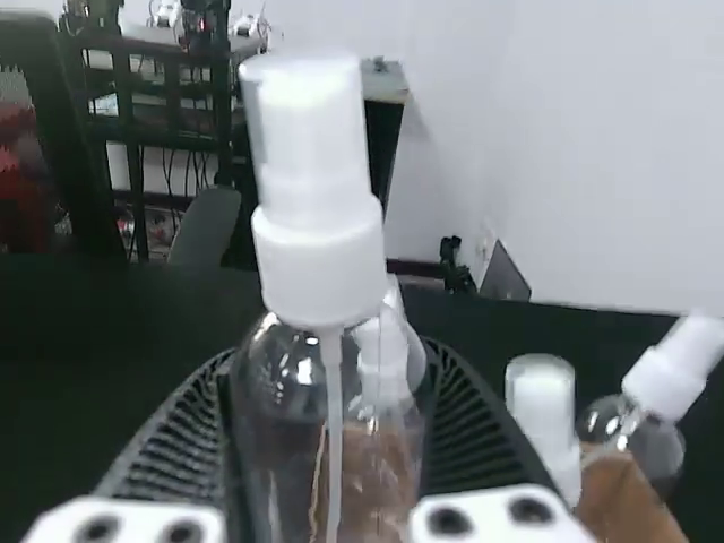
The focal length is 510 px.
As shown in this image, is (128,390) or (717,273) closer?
(128,390)

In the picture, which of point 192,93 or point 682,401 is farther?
point 192,93

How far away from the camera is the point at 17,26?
13.53 inches

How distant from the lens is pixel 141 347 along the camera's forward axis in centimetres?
36.1

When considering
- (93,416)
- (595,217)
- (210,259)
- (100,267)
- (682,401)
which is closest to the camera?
(682,401)

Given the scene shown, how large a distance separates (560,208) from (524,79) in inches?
17.87

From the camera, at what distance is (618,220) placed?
90.8 cm

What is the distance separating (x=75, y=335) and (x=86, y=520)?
1.097ft

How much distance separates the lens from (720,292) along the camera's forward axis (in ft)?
2.14

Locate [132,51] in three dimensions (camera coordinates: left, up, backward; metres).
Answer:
(0.457, 0.442, -1.061)

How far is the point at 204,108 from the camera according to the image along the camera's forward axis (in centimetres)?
117.3

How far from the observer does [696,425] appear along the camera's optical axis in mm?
352

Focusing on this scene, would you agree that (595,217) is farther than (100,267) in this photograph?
Yes

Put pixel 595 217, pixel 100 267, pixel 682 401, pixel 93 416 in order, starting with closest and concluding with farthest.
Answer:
pixel 682 401 → pixel 93 416 → pixel 100 267 → pixel 595 217

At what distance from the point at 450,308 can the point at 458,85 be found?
1.43 m

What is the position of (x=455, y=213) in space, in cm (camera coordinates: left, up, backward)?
(-37.0, 19.7, -190.0)

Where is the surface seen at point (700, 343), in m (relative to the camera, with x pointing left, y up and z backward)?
(-0.121, -0.027, -0.181)

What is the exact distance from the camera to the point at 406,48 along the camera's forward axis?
1.73 metres

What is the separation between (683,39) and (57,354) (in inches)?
34.82

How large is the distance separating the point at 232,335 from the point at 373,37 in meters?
1.63

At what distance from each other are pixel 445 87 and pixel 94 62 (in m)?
1.07

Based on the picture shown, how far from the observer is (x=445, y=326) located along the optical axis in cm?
42.9

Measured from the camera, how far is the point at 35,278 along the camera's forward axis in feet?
1.37
